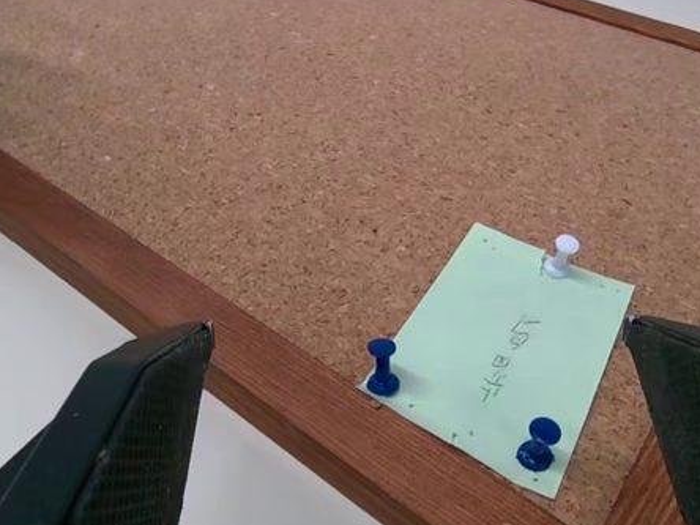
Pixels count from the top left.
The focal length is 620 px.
How far does the green note located at (x=511, y=357) lie from the point of view of this shot in cm?
15.8 centimetres
I'd like the distance from the camera to the white pin located at (x=562, y=251). Report lengths in cm.
17.3 centimetres
For this image, determine the depth of the surface at (x=30, y=303). Report lengths in cm.
18.0 centimetres
In this picture, how far from the camera is the surface at (x=109, y=224) in cm?
19.0 centimetres
What's the camera depth reading for the surface at (x=319, y=55) in cm?
27.8 centimetres
